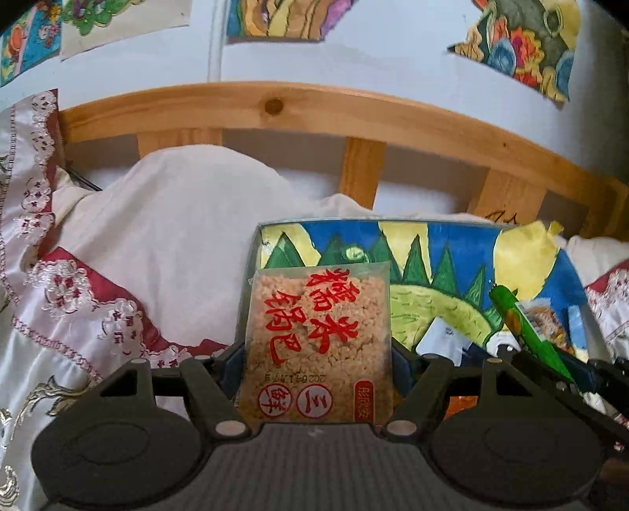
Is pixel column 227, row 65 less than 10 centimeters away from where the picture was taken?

no

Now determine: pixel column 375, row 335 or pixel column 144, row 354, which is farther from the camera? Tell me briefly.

Pixel column 144, row 354 is the more distant one.

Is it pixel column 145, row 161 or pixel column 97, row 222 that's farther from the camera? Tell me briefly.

Pixel column 145, row 161 is deeper.

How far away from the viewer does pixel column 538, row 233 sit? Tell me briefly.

Looks like 27.5 centimeters.

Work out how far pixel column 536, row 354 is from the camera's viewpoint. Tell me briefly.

I'd say 13.5 centimeters.

